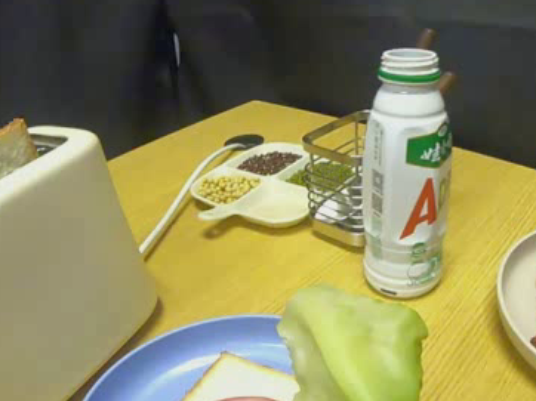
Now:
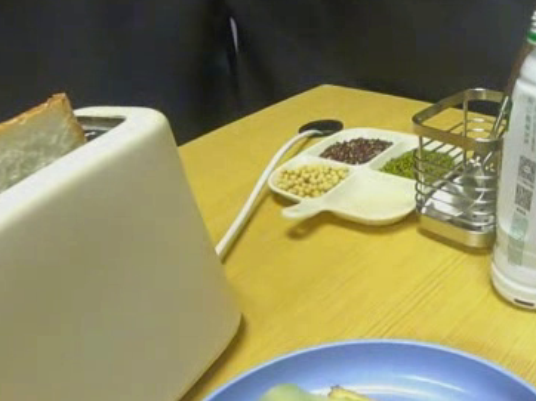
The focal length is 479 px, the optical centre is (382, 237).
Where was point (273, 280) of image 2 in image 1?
[188, 271]
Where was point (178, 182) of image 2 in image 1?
[107, 191]
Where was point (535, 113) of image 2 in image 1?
[380, 135]
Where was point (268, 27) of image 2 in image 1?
[207, 45]
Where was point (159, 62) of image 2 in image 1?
[106, 76]
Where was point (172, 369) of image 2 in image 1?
[99, 337]
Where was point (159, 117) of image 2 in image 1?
[92, 138]
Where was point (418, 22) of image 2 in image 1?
[336, 45]
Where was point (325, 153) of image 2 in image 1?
[242, 164]
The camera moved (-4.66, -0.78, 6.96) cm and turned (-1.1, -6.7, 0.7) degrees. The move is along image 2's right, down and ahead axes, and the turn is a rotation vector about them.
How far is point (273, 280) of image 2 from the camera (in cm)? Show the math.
Match in image 1: (188, 271)
Lens distortion: too large to triangulate
Estimated depth ≈ 36.0 cm
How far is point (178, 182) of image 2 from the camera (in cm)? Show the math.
Match in image 1: (107, 191)
Lens distortion: too large to triangulate
Estimated depth ≈ 22.6 cm
